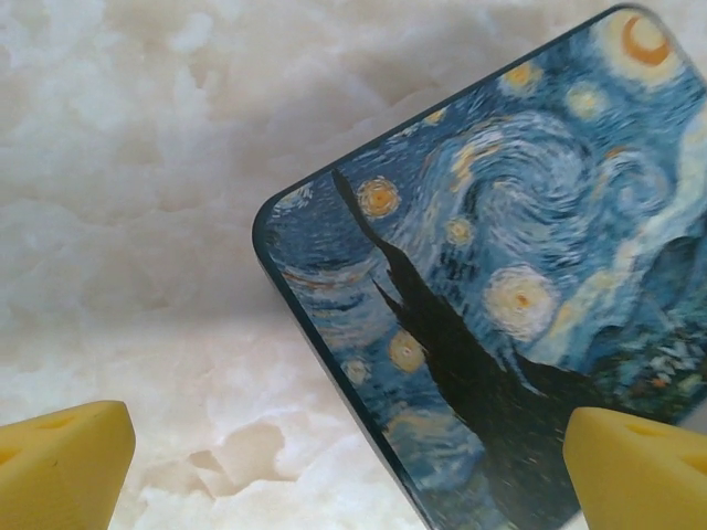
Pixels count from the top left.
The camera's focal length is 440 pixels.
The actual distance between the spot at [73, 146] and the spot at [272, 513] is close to 18.7cm.
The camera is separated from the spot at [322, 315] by 12.6cm.
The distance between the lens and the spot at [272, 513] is 18.3cm.
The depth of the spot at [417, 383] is 12.6cm.
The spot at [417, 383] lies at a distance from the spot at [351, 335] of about 2.4cm.
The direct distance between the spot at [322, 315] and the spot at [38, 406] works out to 13.8cm.
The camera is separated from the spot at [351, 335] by 12.6cm.
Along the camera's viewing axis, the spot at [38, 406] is 17.8cm out.
